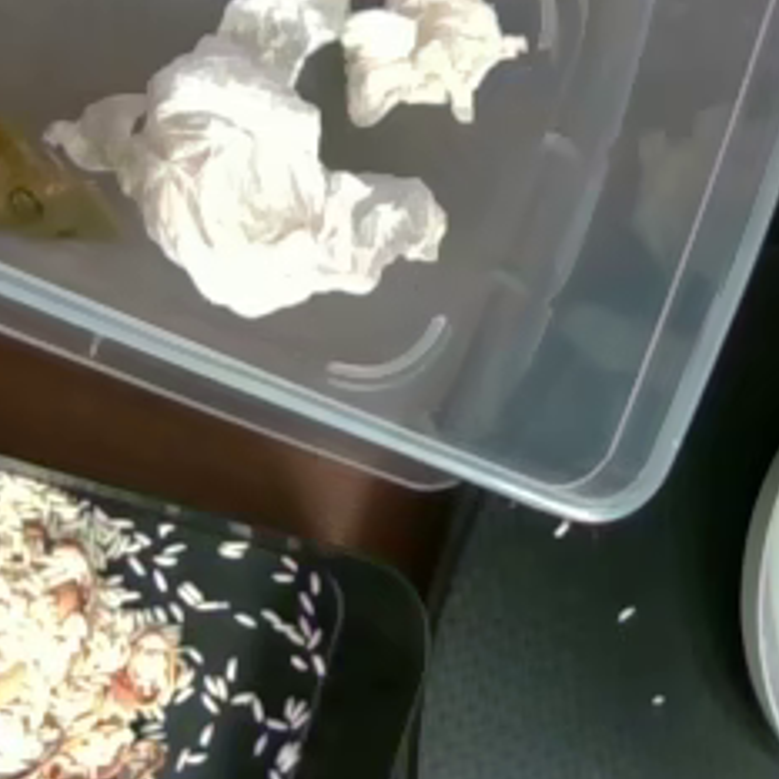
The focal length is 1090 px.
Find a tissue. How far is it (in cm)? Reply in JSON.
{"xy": [279, 229], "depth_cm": 26.4}
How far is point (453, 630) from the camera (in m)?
0.333
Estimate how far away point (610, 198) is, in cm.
32.2
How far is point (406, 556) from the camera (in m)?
0.331
